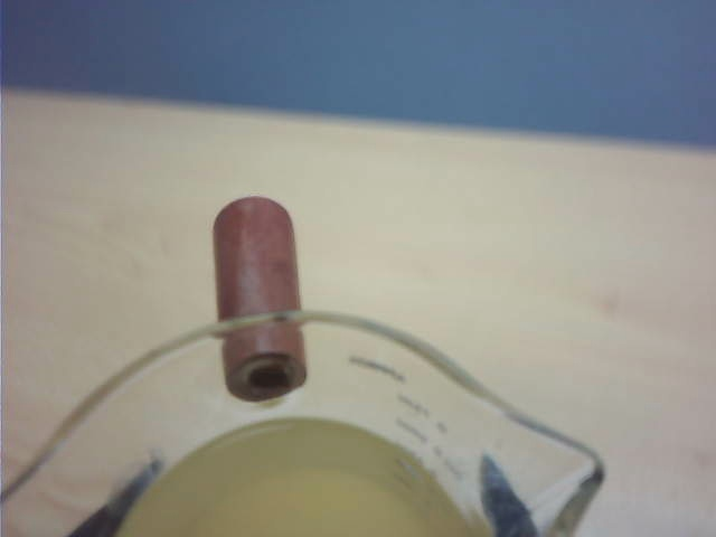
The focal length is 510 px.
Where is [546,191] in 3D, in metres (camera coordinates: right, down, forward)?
(0.117, -0.048, 0.328)

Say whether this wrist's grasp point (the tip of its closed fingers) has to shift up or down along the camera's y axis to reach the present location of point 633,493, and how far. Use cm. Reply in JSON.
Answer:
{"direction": "down", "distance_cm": 4.2}

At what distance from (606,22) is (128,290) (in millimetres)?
355

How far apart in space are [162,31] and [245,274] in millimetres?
446

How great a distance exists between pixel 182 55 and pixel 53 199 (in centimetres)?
19.6

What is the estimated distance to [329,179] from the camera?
0.350 m

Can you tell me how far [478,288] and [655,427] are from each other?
0.320 ft

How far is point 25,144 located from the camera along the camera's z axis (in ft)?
1.342

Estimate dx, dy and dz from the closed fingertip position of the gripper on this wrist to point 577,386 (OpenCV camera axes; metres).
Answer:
(0.098, 0.013, 0.117)

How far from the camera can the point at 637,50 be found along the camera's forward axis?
1.181ft

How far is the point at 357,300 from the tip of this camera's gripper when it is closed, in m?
0.162

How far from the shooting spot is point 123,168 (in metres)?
0.372

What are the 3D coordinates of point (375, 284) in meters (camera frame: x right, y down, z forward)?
(0.006, 0.009, 0.265)

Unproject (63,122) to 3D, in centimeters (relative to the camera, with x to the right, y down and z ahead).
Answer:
(-26.0, -12.5, 44.1)

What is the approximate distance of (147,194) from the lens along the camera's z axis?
0.342 meters

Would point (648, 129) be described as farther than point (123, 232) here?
Yes

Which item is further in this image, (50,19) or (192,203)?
(50,19)

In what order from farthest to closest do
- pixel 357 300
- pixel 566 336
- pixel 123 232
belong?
pixel 123 232 → pixel 357 300 → pixel 566 336

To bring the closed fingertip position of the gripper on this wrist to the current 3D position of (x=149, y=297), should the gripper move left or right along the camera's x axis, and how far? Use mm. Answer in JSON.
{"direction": "left", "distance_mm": 102}

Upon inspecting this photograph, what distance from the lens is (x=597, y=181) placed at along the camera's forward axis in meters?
0.336

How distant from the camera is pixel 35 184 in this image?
14.12 inches

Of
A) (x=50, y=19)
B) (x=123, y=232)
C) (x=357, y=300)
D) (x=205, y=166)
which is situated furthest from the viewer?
(x=50, y=19)

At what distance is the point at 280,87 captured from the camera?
0.454 meters

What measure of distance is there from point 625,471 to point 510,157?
0.238 metres

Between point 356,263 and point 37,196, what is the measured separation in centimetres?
23.2

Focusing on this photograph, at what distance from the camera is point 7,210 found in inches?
13.11

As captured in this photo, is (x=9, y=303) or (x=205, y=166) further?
(x=205, y=166)
